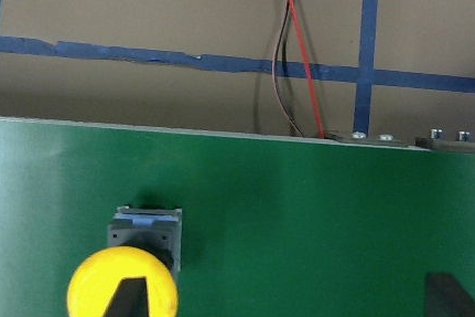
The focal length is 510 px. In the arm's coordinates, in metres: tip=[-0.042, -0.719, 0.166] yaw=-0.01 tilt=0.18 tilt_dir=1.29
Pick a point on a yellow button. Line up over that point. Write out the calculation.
Yellow button: pixel (95, 282)
Where the gripper would land: (261, 233)
Gap right in the picture ≈ -0.069 m
Gap up in the picture ≈ -0.008 m
Picture right, in the arm's axes = (cos(yaw), sin(yaw)) = (cos(-0.01), sin(-0.01)) = (1.000, -0.010)
Picture up, in the arm's axes = (-sin(yaw), cos(yaw)) = (0.010, 1.000)
Move = gap right × picture right + gap up × picture up = -0.069 × (1.000, -0.010) + (-0.008) × (0.010, 1.000) = (-0.069, -0.007) m
New position = tip + move = (-0.042, -0.719) + (-0.069, -0.007) = (-0.111, -0.726) m
Length of the move = √((-0.069)² + (-0.007)²) = 0.069 m
Lined up to begin with (within 0.02 m)? 0.069 ≥ 0.02, so no
